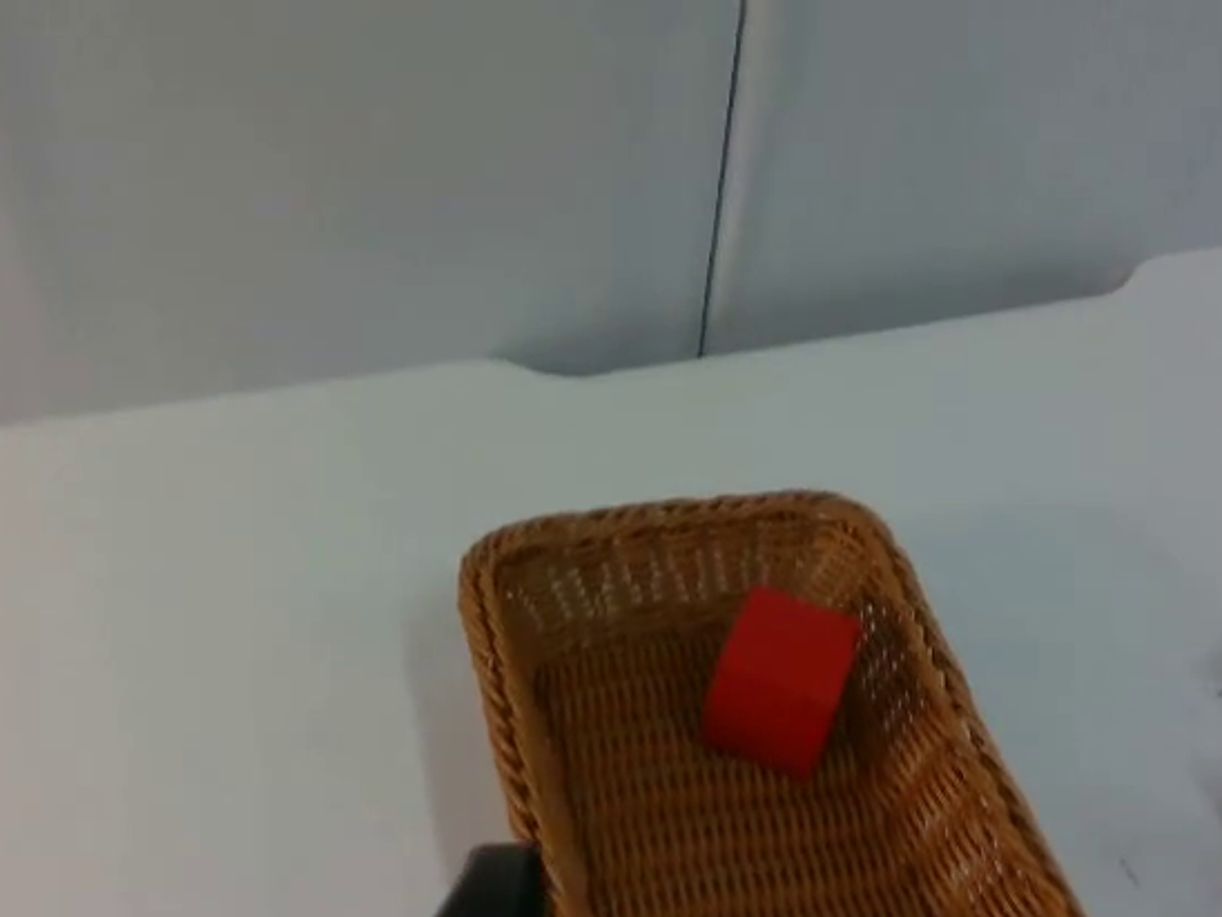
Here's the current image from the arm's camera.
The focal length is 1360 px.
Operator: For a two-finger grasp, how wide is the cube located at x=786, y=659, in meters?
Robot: About 0.048 m, judging by the image.
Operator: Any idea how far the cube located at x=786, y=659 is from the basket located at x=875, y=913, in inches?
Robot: Approximately 4.0 in.
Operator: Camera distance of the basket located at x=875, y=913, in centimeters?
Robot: Roughly 52.3 cm from the viewpoint.
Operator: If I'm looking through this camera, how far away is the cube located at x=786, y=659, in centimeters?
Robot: Roughly 53.3 cm from the viewpoint.
